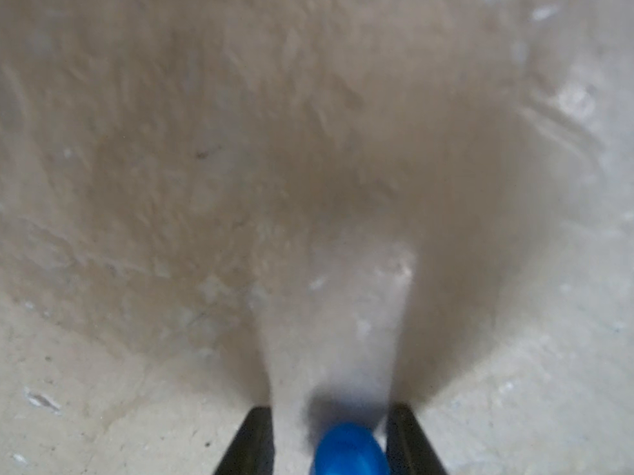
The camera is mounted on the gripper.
1. depth of the blue stopper located at <350, 474>
I'd estimate 3.6 inches.
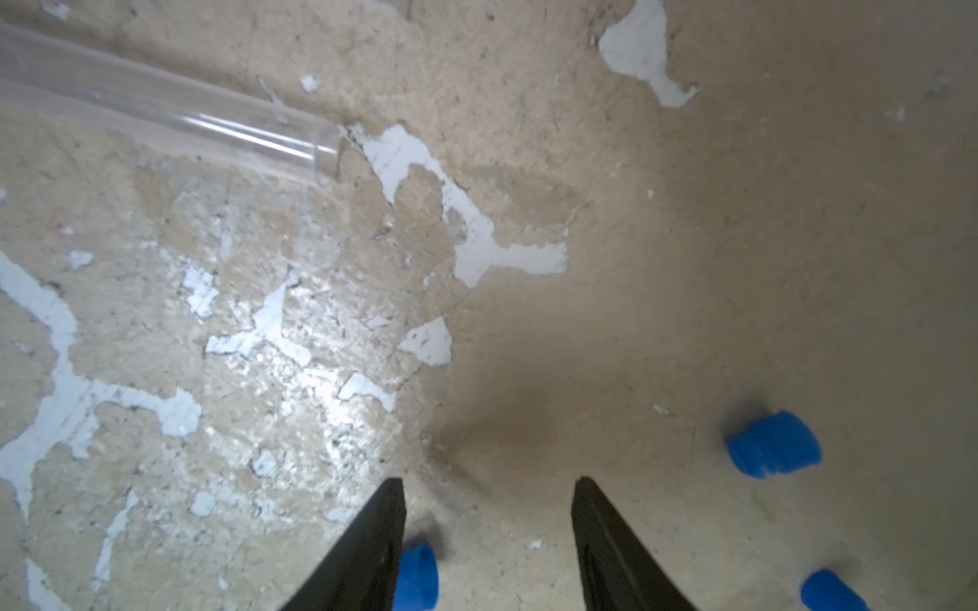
2. depth of the blue stopper located at <776, 446>
I'd estimate 4.1 inches.
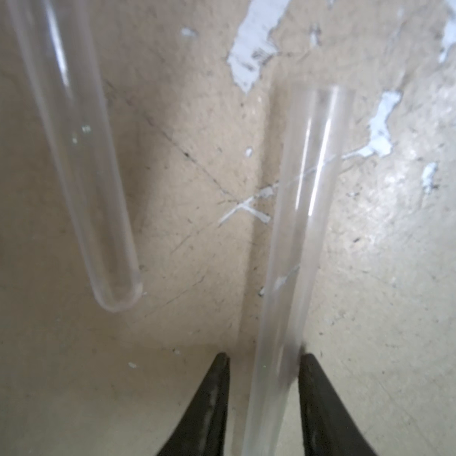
3. depth of the test tube located at <49, 22>
I'd estimate 2.5 inches.
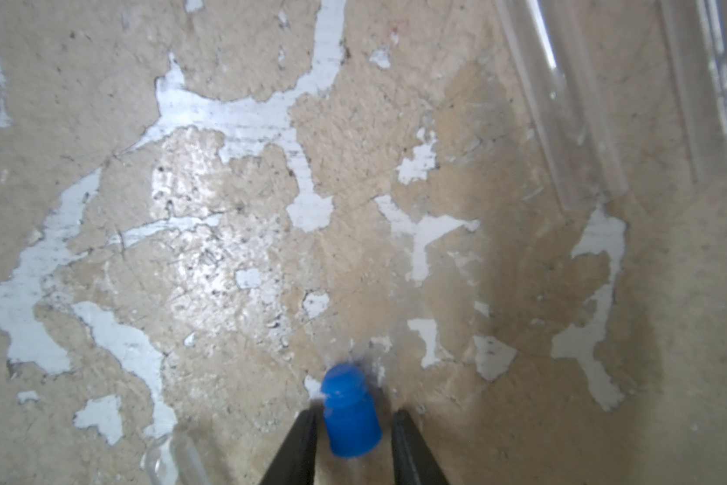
4. depth of the blue stopper
I'd estimate 3.4 inches.
